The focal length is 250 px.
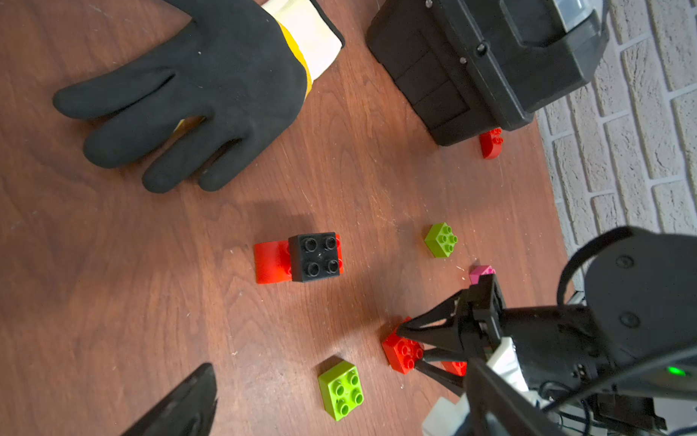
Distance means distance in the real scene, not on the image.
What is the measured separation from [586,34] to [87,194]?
1.350ft

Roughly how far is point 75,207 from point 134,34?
126 millimetres

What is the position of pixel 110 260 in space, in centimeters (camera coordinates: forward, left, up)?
(16.1, 15.5, -2.6)

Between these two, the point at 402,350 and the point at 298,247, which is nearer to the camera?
the point at 298,247

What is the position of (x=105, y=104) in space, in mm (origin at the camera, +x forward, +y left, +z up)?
(156, 151, 66)

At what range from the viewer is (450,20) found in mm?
258

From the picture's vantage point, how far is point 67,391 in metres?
0.14

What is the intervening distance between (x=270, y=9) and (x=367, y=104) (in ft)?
0.44

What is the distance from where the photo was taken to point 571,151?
0.65 meters

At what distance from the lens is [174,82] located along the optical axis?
17.7 centimetres

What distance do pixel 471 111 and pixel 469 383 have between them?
0.31m

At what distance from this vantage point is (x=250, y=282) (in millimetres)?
208

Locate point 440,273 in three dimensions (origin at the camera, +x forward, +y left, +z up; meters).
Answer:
(0.348, -0.125, -0.071)

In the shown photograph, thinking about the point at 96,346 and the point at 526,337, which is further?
the point at 526,337

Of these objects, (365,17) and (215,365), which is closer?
(215,365)

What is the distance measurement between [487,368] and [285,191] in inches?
7.84

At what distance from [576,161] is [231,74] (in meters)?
0.79

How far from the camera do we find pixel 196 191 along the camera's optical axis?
0.20 m

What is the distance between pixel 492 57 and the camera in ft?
0.88

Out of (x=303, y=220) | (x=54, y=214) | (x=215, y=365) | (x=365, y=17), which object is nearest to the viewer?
(x=54, y=214)

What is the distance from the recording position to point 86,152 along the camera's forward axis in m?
0.15

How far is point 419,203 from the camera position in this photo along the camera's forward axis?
34.4 cm

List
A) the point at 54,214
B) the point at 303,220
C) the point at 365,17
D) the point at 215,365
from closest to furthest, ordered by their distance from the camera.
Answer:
the point at 54,214, the point at 215,365, the point at 303,220, the point at 365,17
